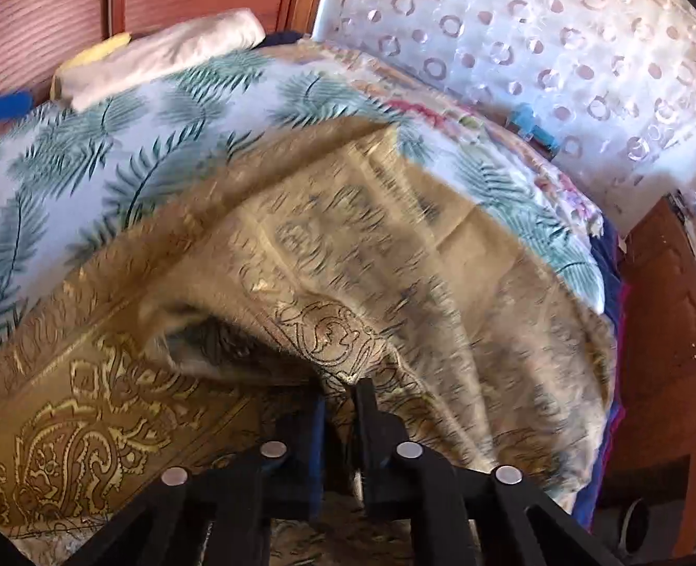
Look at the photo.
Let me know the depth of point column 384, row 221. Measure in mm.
about 166 millimetres
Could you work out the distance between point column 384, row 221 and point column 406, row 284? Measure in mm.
about 38 millimetres
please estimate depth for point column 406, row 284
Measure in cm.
about 14.8 centimetres
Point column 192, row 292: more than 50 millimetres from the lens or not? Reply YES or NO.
YES
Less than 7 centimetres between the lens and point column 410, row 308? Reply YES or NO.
NO
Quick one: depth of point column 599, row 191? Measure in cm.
about 138.3 centimetres
